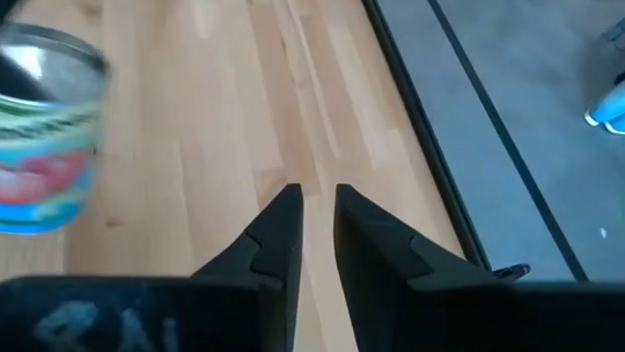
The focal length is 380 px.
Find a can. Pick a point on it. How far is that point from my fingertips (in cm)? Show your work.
Where the fingertips would meet: at (315, 209), depth ≈ 10.9 cm
Can: at (28, 139), depth ≈ 18.2 cm
Forward = object depth − fingertip depth = 18.2 − 10.9 = 7.3 cm
Right of the fingertips ≈ -13.1 cm
Down from the fingertips ≈ -2.1 cm
Straight-line distance = √(forward² + right² + down²) = √(7.3² + (-13.1)² + (-2.1)²) = 15.1 cm
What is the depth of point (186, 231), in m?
0.469
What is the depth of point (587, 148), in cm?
195.5
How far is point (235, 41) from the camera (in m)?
0.629
